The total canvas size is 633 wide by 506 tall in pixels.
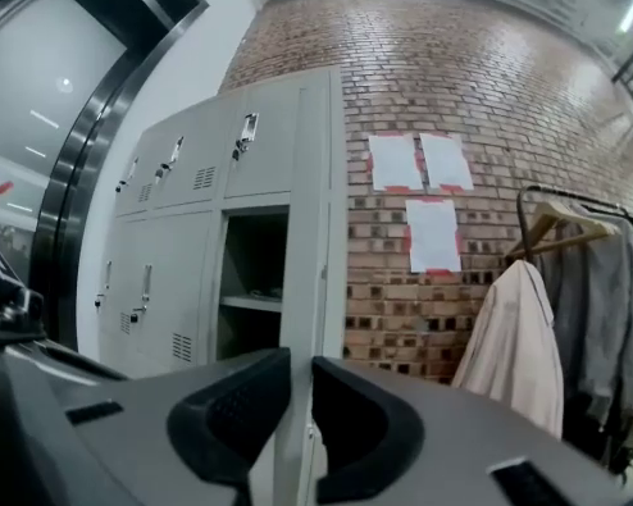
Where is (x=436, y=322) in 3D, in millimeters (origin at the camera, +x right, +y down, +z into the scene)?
(458, 262, 659)

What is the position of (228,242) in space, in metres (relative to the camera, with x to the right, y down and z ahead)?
(-0.215, -0.025, 0.447)

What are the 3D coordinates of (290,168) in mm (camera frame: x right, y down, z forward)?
(-56, -187, 404)

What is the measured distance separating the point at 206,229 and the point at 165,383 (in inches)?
17.00

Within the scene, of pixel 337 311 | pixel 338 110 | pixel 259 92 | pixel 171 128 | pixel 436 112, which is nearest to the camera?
pixel 337 311

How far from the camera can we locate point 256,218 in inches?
18.67

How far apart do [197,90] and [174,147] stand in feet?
3.068

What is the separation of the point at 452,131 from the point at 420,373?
1097mm

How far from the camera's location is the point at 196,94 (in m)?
0.948

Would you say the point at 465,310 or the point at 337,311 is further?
the point at 465,310

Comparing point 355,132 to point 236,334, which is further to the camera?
point 355,132

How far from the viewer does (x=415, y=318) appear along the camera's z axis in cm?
67.7

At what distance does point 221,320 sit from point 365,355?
545 mm

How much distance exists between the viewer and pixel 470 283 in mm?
655

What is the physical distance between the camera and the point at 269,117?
44.9 centimetres

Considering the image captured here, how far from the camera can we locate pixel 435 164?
0.755 m

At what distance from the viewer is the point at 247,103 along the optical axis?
0.480 m

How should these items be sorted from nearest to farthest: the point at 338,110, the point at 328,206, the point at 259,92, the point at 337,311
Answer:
the point at 337,311
the point at 328,206
the point at 338,110
the point at 259,92

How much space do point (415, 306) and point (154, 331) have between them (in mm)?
860

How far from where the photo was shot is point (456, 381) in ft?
1.542

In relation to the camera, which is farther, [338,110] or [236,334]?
[236,334]

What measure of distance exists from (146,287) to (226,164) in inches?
16.31

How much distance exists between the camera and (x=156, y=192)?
1.605 ft
